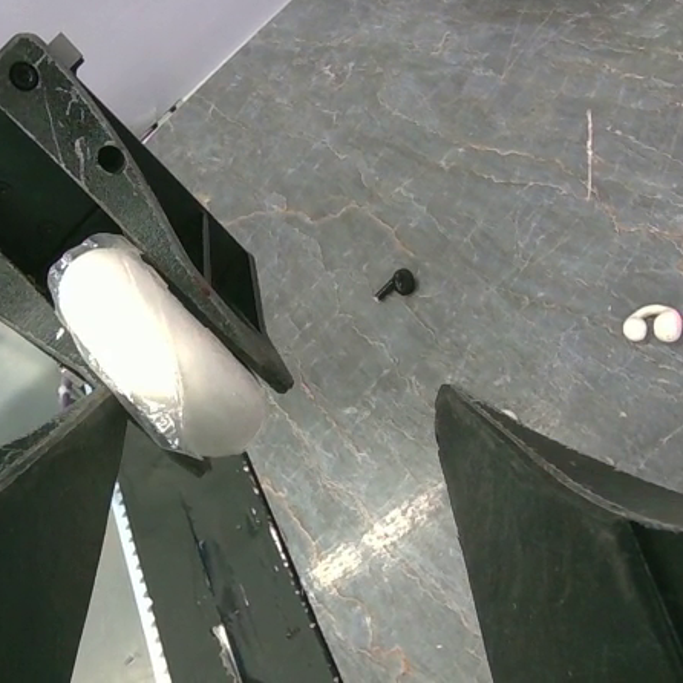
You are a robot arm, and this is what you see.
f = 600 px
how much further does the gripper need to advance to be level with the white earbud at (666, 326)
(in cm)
12.0 centimetres

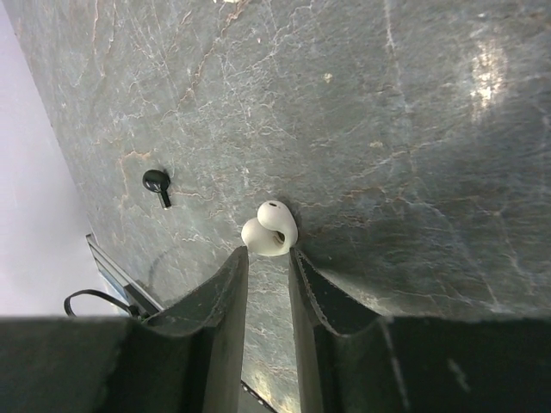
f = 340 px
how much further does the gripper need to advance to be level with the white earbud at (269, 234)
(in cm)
0.7 centimetres

